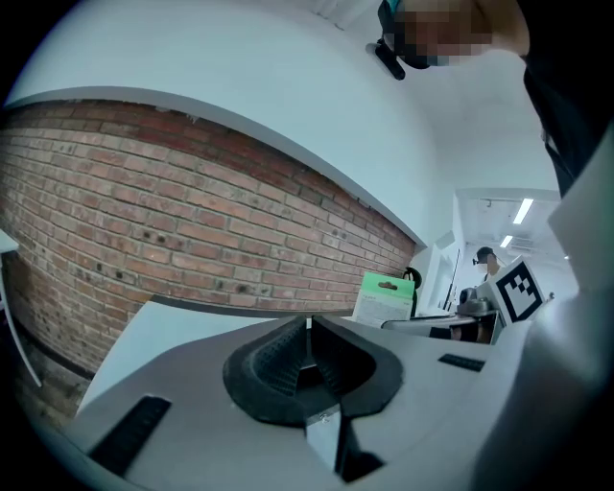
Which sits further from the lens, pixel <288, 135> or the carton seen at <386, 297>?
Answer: pixel <288, 135>
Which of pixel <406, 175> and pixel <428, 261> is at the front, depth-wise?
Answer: pixel <406, 175>
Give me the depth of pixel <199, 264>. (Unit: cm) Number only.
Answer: 45.2
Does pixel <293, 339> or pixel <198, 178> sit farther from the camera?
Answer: pixel <198, 178>
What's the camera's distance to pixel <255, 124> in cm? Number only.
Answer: 37.2
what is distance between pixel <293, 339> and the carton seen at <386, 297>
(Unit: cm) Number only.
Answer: 13.4
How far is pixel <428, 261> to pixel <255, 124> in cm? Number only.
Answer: 165.1
